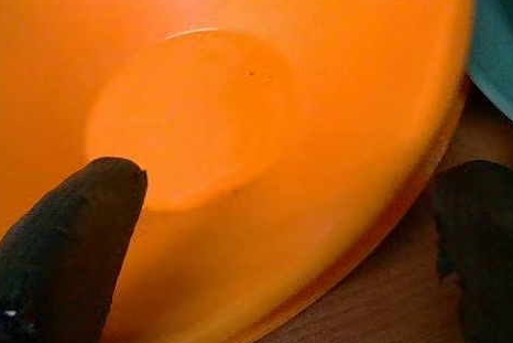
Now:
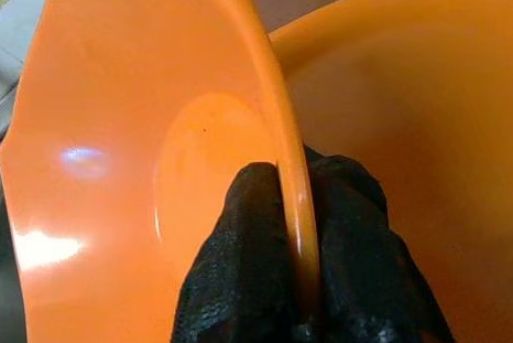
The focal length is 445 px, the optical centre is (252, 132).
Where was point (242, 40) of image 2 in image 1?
moved
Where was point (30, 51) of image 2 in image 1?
out of view
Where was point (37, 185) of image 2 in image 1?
out of view
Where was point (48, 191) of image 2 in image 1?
out of view
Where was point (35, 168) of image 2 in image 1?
out of view
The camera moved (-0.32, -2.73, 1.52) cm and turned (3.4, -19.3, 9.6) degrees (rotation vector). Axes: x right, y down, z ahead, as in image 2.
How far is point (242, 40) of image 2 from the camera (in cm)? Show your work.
Match in image 1: it moved, so can't triangulate
Estimated depth ≈ 7.7 cm
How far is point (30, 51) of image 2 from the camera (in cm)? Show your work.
Match in image 1: out of view, so can't triangulate
Estimated depth ≈ 18.2 cm
